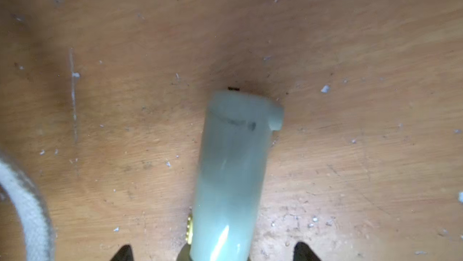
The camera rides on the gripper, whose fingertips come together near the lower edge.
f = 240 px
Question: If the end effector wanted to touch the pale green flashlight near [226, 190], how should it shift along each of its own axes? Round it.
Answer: Right 1 cm, up 1 cm and forward 3 cm

